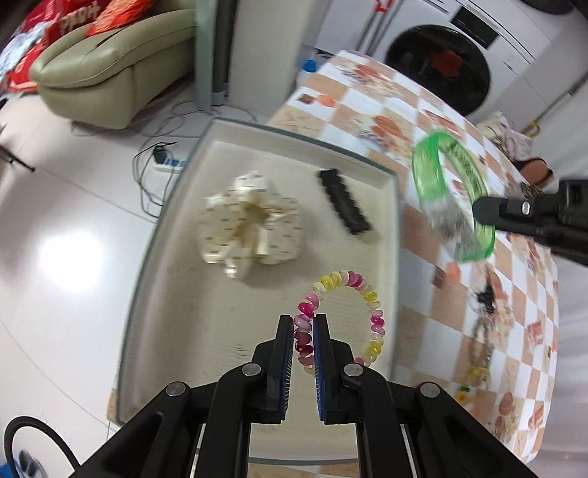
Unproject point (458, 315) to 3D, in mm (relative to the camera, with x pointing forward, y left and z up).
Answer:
(246, -205, -92)

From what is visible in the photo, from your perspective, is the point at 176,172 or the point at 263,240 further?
the point at 176,172

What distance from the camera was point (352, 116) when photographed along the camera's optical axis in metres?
0.33

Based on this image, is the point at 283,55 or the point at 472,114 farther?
the point at 472,114

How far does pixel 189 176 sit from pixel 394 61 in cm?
108.1

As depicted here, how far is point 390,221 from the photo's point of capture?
0.24m

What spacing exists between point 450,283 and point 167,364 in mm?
319

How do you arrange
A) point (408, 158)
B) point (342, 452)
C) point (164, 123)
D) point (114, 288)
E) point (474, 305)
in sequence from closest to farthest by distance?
point (342, 452), point (474, 305), point (408, 158), point (114, 288), point (164, 123)

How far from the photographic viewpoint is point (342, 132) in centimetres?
30.9

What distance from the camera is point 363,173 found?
0.27 metres

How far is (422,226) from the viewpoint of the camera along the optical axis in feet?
0.92

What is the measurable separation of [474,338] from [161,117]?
4.308ft

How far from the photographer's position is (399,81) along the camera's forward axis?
0.42 m

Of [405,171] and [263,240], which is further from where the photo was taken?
[405,171]

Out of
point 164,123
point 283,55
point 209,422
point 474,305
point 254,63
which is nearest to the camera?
point 209,422

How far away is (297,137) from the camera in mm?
243

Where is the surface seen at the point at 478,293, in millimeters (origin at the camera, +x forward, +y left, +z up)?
(266, -256, -70)

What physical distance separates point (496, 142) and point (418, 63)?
48.1cm

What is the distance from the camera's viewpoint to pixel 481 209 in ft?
0.39

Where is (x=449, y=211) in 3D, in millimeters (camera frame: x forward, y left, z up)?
(92, -68, 13)

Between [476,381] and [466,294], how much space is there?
0.404ft

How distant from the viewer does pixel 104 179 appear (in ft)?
2.54

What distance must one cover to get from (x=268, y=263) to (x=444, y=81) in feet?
3.85
